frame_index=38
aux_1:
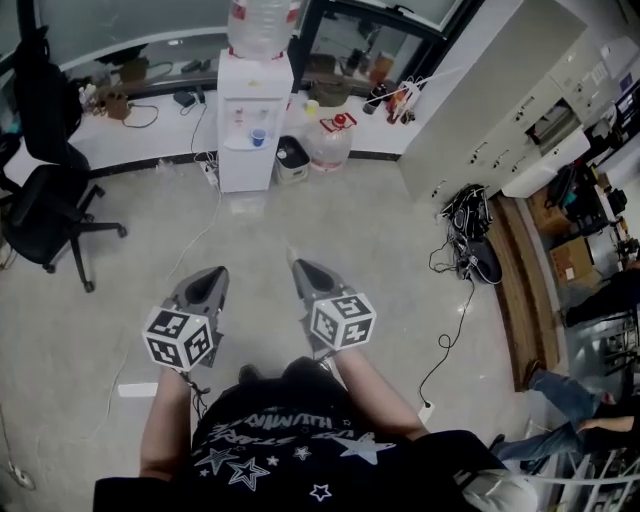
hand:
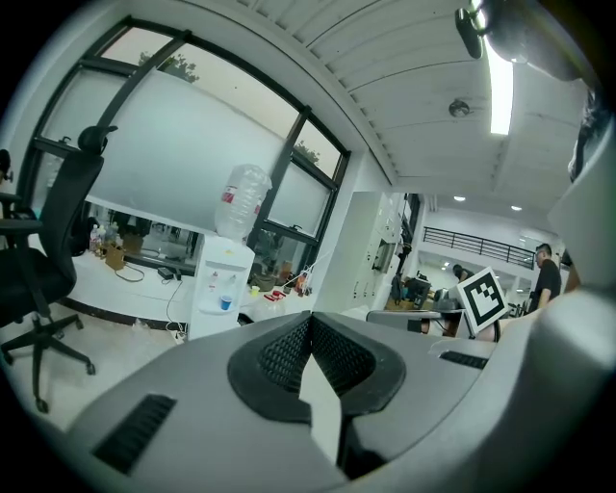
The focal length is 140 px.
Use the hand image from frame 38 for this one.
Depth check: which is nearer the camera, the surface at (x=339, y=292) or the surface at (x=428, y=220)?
the surface at (x=339, y=292)
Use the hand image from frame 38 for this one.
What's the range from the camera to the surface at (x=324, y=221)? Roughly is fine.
203 centimeters
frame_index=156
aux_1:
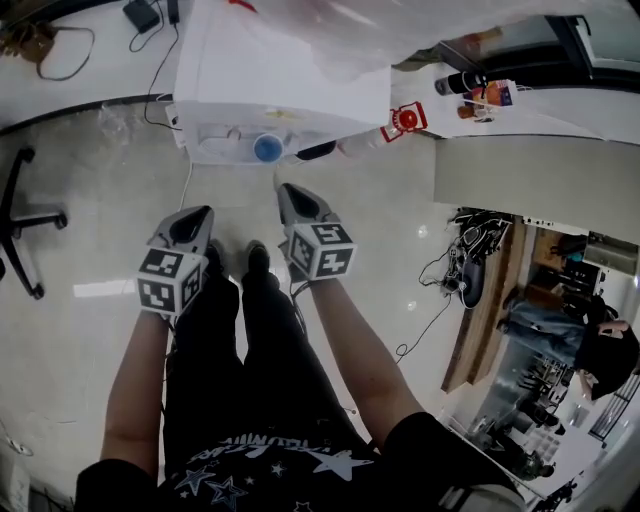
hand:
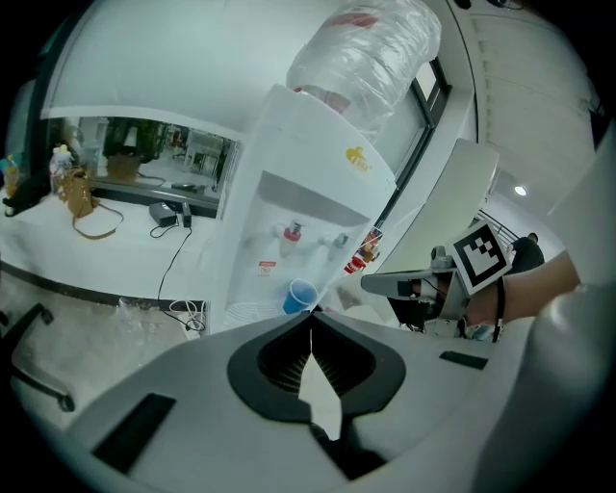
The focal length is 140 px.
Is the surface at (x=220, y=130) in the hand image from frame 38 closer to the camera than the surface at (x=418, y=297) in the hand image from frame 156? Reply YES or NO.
NO
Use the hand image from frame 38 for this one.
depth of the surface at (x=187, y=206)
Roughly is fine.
103 centimeters
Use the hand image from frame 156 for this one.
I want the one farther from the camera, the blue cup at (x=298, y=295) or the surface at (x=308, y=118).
the blue cup at (x=298, y=295)
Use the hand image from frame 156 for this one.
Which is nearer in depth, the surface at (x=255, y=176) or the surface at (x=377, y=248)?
the surface at (x=255, y=176)
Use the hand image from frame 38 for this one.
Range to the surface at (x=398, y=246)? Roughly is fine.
271 centimeters
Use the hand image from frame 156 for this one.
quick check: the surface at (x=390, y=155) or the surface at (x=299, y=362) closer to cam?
the surface at (x=299, y=362)
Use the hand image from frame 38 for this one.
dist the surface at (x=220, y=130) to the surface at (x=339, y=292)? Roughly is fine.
210 centimeters
